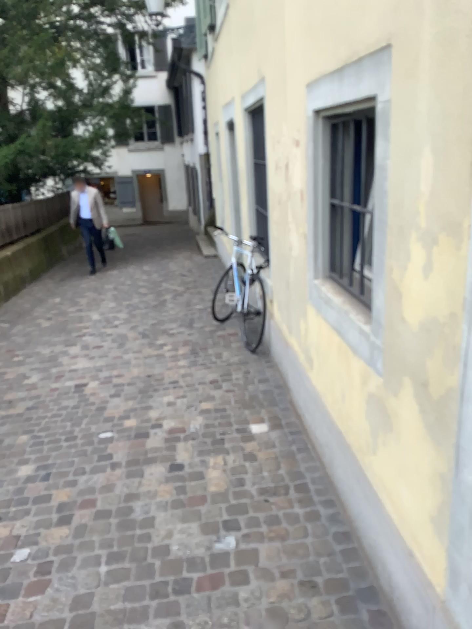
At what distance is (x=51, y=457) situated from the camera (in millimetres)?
2992

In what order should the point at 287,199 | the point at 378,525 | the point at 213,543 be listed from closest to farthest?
the point at 378,525 → the point at 213,543 → the point at 287,199

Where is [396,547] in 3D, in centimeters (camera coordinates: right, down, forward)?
(52, 77, 165)

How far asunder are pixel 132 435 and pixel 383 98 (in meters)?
2.41

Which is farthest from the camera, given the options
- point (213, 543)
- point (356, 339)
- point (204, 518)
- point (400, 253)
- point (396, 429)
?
point (204, 518)

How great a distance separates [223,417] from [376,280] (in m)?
1.89

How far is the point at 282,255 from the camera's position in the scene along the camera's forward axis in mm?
3746

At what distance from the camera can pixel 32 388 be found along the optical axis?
13.5 ft

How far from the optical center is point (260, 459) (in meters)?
2.78

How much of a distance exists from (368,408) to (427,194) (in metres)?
0.90

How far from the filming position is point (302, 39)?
258 centimetres

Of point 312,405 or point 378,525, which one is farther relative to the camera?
point 312,405

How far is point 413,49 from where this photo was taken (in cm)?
133

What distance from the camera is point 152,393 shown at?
378cm

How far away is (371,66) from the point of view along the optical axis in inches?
66.4

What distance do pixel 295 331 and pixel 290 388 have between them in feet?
1.40

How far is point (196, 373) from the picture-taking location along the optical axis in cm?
406

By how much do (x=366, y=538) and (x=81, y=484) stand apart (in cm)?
148

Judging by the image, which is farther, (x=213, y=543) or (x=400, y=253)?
(x=213, y=543)

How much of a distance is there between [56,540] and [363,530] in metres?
1.33

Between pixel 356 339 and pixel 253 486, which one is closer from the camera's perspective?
pixel 356 339

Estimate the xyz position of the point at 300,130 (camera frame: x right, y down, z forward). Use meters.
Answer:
(0.36, -0.98, 2.84)

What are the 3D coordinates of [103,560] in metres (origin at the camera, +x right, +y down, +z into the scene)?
(-0.54, 1.04, 2.12)
